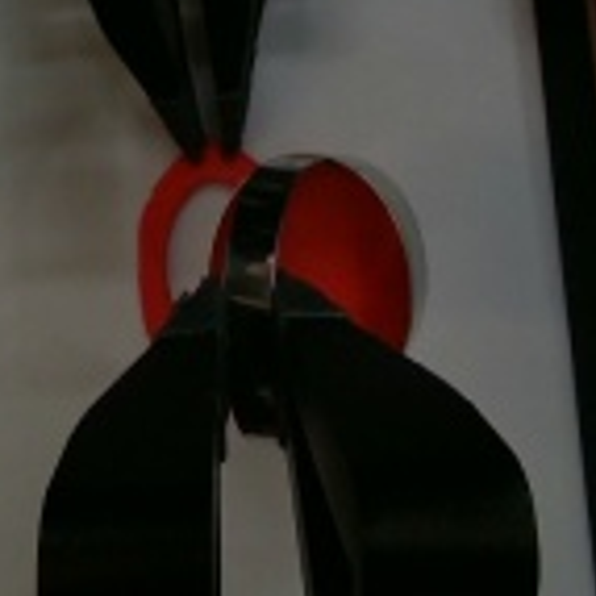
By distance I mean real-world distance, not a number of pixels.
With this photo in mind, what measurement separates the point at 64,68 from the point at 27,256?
0.07m

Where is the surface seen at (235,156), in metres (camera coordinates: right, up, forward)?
(-0.028, 0.047, 0.286)

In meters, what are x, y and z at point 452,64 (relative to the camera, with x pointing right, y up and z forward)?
(0.067, 0.077, 0.292)

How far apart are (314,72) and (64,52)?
0.12 meters

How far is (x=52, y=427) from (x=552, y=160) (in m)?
0.24

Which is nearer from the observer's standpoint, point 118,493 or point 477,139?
point 118,493

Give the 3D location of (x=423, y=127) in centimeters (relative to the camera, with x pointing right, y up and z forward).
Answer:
(5.4, 5.6, 29.2)

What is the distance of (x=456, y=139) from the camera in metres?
0.29

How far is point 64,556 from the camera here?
69mm

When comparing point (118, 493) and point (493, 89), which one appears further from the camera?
point (493, 89)

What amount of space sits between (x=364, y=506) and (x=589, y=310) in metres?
0.24

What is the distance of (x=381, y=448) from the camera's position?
8.1 cm

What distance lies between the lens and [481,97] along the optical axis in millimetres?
291

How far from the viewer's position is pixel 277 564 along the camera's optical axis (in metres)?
0.29

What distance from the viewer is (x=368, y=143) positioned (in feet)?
0.96

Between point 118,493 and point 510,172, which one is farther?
point 510,172

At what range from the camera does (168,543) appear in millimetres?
71

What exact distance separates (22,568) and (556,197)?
0.870 ft

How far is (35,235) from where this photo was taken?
297 mm

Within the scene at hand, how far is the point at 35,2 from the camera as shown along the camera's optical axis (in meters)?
0.30

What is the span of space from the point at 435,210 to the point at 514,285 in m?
0.04
